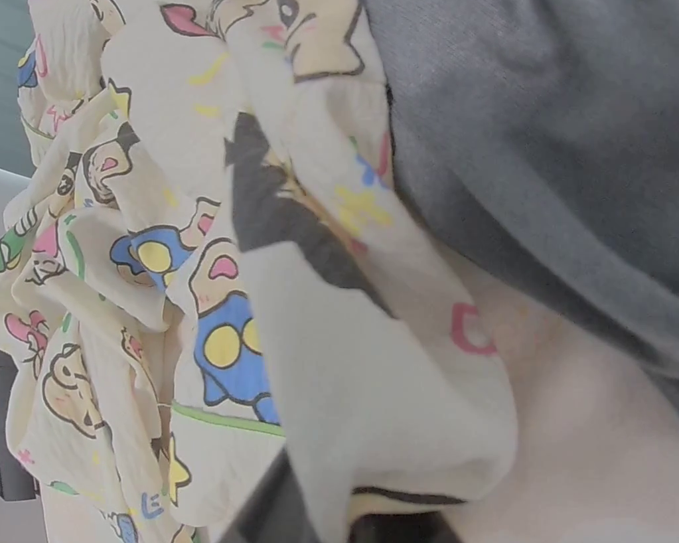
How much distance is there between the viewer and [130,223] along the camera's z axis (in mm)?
107

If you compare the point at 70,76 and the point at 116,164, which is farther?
the point at 70,76

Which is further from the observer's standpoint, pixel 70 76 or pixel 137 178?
pixel 70 76

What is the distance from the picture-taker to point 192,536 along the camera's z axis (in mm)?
115

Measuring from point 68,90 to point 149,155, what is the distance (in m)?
0.100

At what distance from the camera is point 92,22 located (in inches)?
4.40

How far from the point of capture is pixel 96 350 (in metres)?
0.115

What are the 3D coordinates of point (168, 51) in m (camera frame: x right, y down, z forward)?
(-0.052, -0.065, 0.084)

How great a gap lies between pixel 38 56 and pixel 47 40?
0.012 metres

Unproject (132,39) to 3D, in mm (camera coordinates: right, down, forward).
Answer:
(-69, -75, 87)

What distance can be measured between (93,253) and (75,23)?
0.374 feet

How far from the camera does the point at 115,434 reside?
4.25 inches

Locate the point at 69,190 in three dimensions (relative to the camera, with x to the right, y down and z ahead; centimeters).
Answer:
(-13.3, -3.7, 13.7)

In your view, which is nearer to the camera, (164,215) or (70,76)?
(164,215)

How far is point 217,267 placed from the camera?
9.6 centimetres

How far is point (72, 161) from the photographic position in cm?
13.3

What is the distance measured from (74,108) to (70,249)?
9.4 cm

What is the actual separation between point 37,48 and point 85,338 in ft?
0.494

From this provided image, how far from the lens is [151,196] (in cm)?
10.7

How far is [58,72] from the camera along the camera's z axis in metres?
0.126

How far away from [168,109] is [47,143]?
5.98 inches
